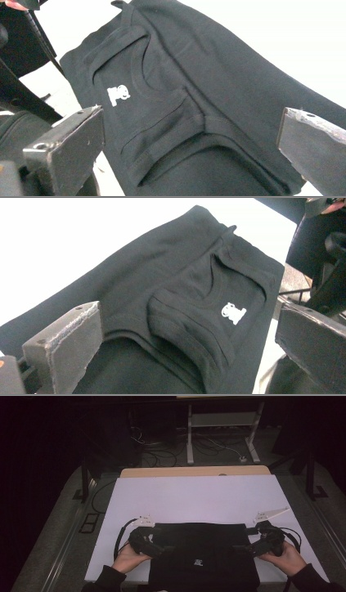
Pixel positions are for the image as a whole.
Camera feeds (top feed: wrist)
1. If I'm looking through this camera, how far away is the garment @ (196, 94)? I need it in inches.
around 7.5 inches
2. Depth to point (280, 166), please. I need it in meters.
around 0.154 meters
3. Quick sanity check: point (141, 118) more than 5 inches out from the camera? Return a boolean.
true
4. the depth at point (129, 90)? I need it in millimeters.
around 230 millimeters
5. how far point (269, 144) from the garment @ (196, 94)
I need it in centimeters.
around 8.5 centimeters
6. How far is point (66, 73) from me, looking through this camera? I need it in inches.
around 11.8 inches
